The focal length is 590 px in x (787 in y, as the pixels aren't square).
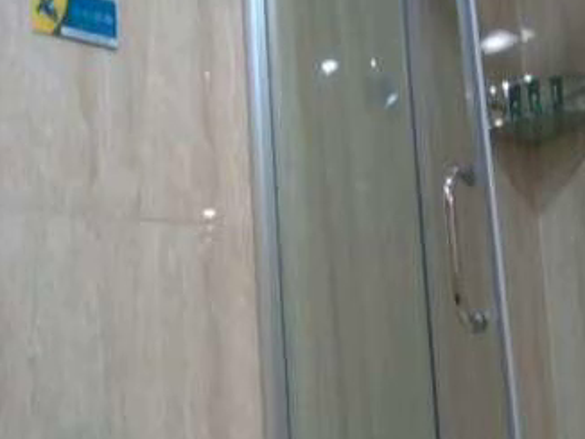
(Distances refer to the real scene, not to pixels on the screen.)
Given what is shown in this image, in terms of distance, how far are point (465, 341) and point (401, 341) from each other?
105 mm

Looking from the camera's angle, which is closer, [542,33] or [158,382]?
[158,382]

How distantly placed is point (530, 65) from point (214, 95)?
3.128 feet

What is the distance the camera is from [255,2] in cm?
112.6

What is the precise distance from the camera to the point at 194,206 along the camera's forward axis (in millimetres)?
1022

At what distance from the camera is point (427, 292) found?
2.397 feet

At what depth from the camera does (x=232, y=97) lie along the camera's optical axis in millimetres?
1094

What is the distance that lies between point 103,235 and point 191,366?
0.666ft

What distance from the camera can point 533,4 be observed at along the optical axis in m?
1.587

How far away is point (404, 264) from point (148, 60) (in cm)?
51.9

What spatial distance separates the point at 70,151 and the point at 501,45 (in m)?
1.135

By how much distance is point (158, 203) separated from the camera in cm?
99.3

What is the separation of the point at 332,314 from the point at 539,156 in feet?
2.896

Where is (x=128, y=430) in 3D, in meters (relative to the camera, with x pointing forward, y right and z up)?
(0.907, -0.244, -0.240)

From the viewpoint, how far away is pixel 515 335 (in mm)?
1400

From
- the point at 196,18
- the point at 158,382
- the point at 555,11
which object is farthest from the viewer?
the point at 555,11

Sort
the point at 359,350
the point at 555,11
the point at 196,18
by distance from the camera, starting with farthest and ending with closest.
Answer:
the point at 555,11 → the point at 196,18 → the point at 359,350

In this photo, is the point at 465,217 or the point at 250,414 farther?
the point at 250,414

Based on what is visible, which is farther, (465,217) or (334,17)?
(334,17)

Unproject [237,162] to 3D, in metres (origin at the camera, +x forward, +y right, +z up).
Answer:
(1.078, -0.094, 0.075)

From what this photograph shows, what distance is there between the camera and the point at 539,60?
5.107 ft

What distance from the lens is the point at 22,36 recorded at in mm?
935

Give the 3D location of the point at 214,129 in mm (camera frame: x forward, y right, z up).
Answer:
(1066, -133, 116)
